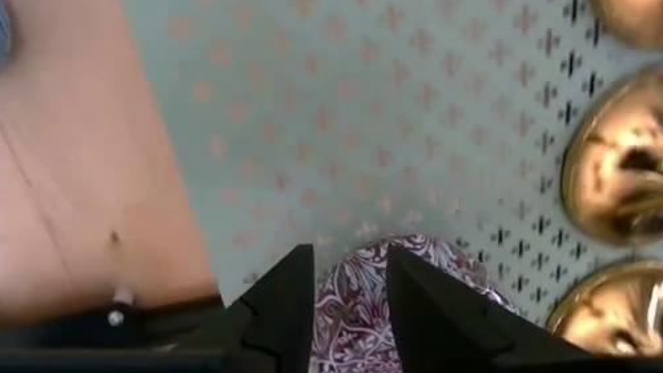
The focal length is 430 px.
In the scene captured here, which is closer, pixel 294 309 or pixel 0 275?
pixel 294 309

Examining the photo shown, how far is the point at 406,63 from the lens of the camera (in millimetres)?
126

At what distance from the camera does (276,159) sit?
12.9 centimetres

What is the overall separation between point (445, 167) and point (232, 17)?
0.08 meters

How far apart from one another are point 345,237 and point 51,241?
0.710ft

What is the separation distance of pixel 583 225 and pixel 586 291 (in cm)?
3.0

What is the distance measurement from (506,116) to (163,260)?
0.23 meters

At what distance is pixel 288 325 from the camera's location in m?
0.07

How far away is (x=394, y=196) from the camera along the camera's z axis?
0.14 meters

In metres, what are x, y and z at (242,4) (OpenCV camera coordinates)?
(-0.023, -0.047, 0.111)

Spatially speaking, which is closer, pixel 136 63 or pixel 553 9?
pixel 553 9

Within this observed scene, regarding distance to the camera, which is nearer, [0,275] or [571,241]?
[571,241]

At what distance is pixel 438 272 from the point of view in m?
0.09

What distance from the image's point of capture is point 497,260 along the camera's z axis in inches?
6.34

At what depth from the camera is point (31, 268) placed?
26.7 cm

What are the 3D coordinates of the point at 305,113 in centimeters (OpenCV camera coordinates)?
(-0.8, -2.1, 12.5)

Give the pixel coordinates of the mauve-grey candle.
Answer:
[382,316]

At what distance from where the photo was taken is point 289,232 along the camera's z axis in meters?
0.14
